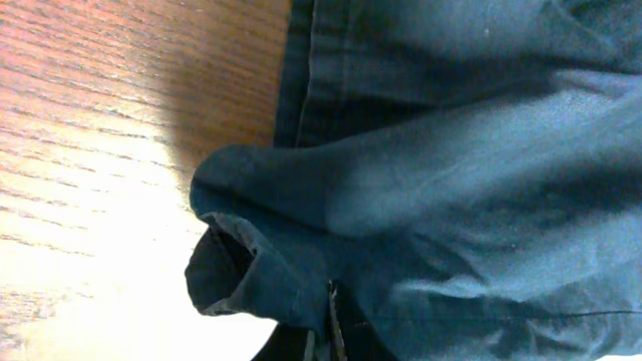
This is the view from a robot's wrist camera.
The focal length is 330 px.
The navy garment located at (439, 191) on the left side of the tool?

No

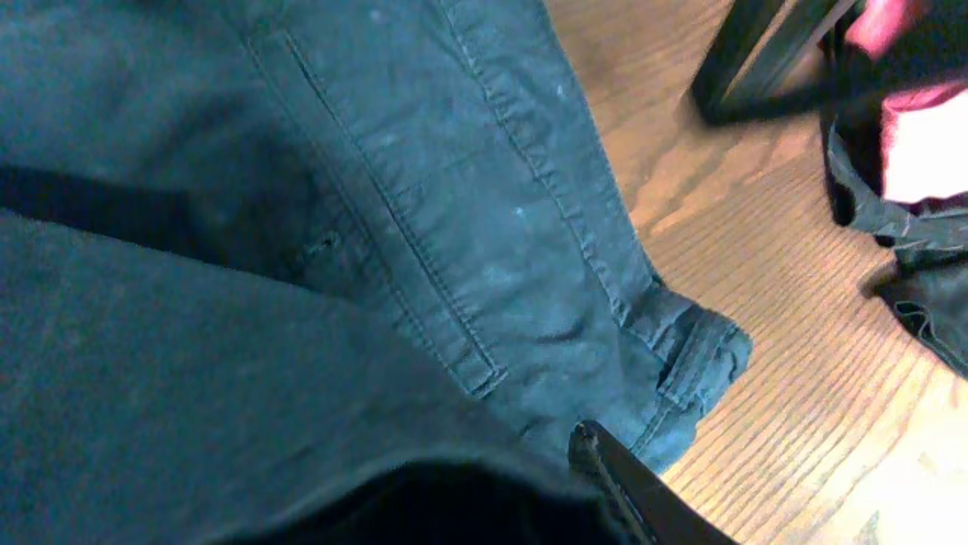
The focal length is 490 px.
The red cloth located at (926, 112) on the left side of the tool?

No

